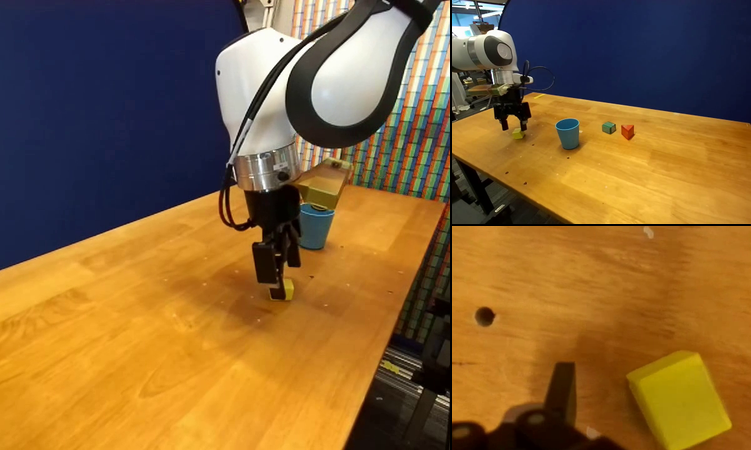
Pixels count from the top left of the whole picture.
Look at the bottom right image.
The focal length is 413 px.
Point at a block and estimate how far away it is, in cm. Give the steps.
Position in the image: (681, 403)
Endpoints: (659, 359), (697, 443)
Size in the image = sqrt((697 - 659)^2 + (443 - 359)^2) = 92 px
Physical size: about 3.8 cm
Distance from the camera = focal length * physical size / size in the image = 413 * 3.8 / 92 = 17.1 cm
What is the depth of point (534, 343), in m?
0.190
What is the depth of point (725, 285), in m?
0.182
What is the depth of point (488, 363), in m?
0.192
